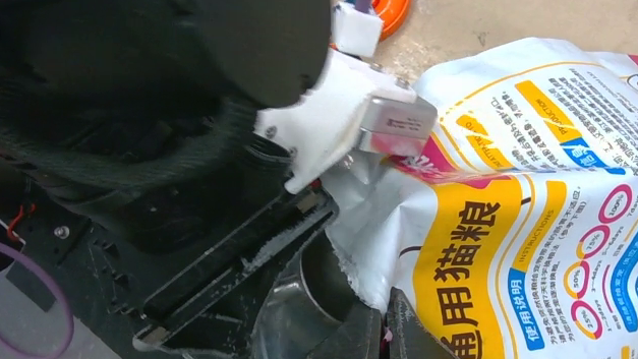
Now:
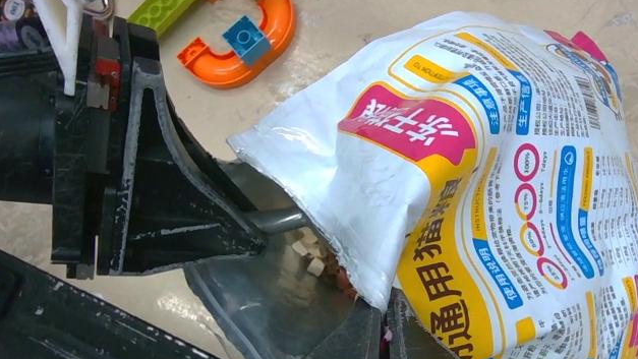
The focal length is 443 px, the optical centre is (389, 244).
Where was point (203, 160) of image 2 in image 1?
moved
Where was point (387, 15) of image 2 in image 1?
[509, 15]
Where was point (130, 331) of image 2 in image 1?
hidden
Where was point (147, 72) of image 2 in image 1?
moved
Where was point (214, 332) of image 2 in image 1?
hidden
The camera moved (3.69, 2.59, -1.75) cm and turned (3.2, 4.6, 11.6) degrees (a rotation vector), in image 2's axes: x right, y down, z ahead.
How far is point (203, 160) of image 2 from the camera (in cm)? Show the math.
In image 1: it moved, so can't triangulate
Depth by eye ~ 22.4 cm
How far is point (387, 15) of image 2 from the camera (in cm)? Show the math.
In image 1: (509, 15)
Lens distortion: small
Corrected for the turn = (509, 15) rotated by (-3.2, -4.6, -11.6) degrees = (425, 33)
Shift in x = 425 - 387 = 38 px
Pixels from centre = 425 - 389 = 36 px
Depth = (focal length * move right - pixels from centre * move ahead) / shift = (443 * 3.69 - 36 * (-1.75)) / 38 = (1634.67 - (-63)) / 38 = 1697.67 / 38 = 44.7 cm
